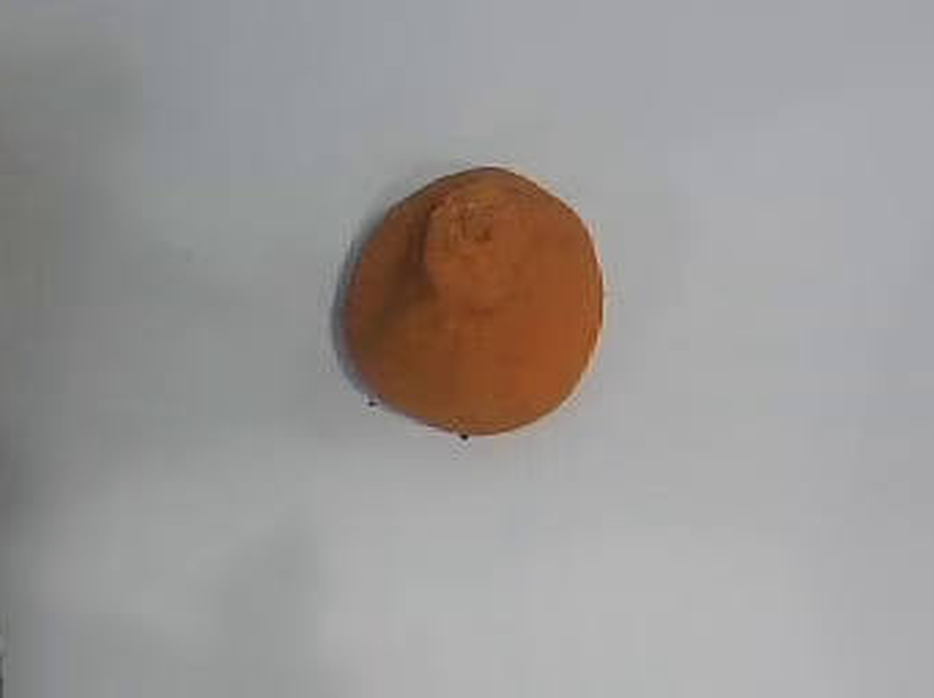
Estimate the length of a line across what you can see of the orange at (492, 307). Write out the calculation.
Physical size ≈ 7.9 cm
Opposite edges: (350, 254), (594, 345)
Apparent size = √((594 - 350)² + (345 - 254)²) = 260 px
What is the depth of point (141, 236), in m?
0.427
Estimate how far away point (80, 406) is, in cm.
41.6
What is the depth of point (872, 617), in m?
0.387
